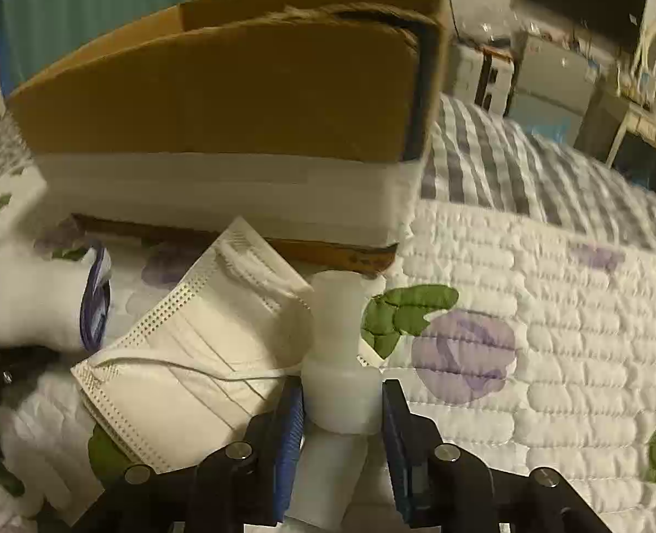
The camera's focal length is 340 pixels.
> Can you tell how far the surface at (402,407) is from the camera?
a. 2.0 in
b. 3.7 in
b
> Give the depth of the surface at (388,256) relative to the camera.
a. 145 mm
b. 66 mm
a
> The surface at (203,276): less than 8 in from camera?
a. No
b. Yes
b
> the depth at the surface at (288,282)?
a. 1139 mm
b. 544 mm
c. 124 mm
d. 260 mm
c
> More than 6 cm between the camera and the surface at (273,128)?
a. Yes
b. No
a
